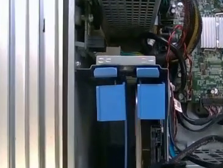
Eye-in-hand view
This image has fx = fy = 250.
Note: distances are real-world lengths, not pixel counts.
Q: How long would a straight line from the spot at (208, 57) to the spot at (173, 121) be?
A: 11.6 cm
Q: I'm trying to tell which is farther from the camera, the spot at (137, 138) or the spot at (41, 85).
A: the spot at (41, 85)
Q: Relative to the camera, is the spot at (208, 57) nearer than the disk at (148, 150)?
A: no
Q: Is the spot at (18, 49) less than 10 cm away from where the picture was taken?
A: no
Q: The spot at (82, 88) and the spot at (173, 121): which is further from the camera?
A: the spot at (173, 121)
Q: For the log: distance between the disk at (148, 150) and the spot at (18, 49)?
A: 24.6 cm
